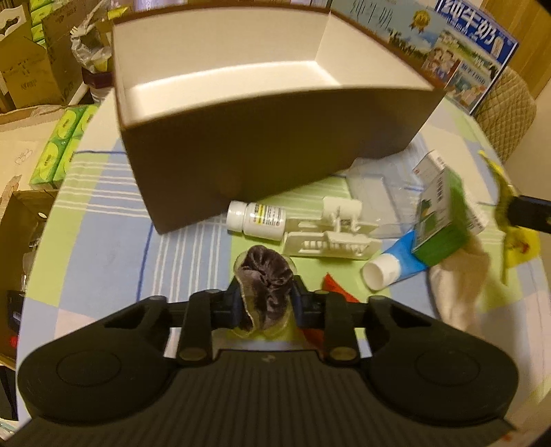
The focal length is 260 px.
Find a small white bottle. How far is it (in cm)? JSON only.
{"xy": [255, 219], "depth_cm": 20.4}
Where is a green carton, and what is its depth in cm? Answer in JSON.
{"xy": [440, 227], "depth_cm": 19.6}
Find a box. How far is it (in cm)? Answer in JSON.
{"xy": [276, 95], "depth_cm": 13.8}
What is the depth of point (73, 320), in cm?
15.2
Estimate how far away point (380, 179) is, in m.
0.292
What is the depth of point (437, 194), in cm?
23.9
